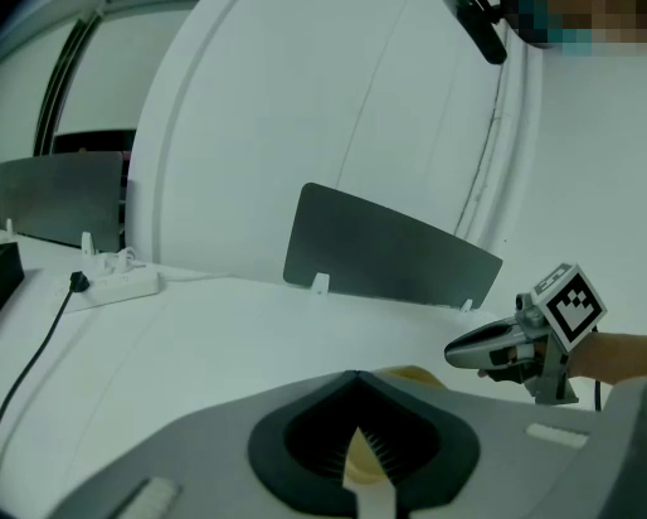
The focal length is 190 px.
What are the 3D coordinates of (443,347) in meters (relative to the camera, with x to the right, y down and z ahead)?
(0.279, 0.206, 0.363)

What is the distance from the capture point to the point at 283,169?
48.1 centimetres

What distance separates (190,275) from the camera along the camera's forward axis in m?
0.416

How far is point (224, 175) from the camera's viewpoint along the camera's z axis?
1.507 ft

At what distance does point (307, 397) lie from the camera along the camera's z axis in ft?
0.223

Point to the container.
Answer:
(413, 376)

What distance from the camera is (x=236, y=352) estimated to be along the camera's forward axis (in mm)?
252

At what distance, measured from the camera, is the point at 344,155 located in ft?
1.621

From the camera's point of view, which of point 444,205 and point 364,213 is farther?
point 444,205

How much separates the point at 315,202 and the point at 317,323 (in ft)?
0.829

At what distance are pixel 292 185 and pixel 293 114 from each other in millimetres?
190

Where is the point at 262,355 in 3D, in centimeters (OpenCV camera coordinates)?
(-9.3, 13.9, 25.8)

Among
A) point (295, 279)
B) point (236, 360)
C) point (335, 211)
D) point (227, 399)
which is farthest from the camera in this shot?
point (295, 279)

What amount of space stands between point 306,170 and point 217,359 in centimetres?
46.3

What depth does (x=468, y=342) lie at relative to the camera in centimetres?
18.7

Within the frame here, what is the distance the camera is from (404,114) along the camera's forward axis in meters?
0.477

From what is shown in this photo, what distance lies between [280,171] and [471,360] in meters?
0.552

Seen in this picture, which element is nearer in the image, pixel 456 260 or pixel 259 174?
pixel 259 174
